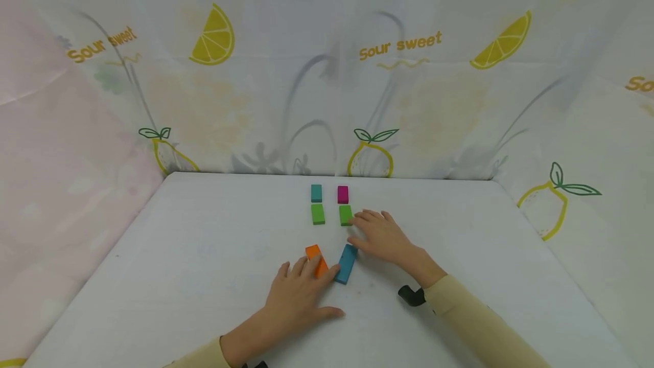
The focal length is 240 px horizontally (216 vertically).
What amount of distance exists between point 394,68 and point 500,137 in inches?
13.76

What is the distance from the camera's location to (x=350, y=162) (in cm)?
68.8

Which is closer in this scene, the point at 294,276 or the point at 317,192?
the point at 294,276

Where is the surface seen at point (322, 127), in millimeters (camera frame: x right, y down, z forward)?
(-27, -160, 609)

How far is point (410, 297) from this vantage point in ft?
1.397

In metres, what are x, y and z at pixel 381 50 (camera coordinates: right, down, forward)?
(0.097, -0.301, 0.489)

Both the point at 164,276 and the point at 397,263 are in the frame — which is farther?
the point at 164,276

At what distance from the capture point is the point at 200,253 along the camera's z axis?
509mm

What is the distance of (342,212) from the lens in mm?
594

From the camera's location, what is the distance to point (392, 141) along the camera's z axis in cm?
63.5

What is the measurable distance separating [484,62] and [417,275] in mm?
483

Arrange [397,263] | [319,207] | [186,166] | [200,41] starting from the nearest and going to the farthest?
1. [397,263]
2. [200,41]
3. [319,207]
4. [186,166]

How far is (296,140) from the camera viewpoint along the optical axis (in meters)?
0.633

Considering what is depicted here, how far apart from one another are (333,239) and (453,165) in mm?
418

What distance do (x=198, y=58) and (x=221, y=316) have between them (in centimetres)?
54.7

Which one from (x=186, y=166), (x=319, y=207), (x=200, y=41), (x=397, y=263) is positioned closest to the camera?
(x=397, y=263)

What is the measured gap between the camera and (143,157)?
608 mm

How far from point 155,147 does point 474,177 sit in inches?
35.82

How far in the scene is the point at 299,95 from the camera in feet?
1.789

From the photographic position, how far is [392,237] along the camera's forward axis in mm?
440

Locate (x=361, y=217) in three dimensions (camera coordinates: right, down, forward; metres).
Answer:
(0.062, 0.079, 0.520)

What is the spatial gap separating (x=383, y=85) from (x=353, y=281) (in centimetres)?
46.8
